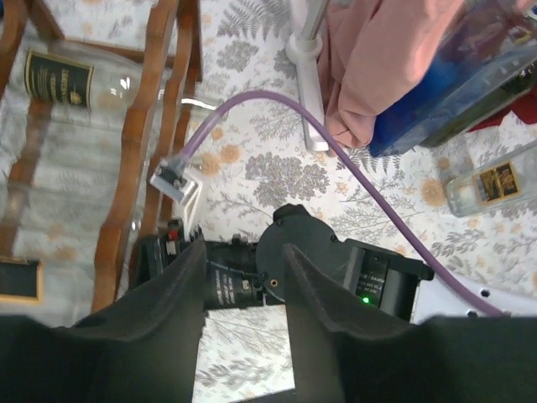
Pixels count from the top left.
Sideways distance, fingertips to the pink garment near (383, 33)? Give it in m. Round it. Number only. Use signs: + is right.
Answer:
0.14
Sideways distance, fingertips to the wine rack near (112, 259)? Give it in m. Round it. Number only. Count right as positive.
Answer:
-0.10
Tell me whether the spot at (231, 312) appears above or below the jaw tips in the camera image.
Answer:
below
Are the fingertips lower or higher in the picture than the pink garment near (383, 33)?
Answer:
lower
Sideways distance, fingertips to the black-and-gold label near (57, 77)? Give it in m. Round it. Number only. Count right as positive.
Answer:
-0.25
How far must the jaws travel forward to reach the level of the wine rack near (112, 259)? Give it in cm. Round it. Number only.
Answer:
5
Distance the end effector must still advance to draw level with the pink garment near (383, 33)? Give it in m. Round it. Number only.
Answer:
0.28
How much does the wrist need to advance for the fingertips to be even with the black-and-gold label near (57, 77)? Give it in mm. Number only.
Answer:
349
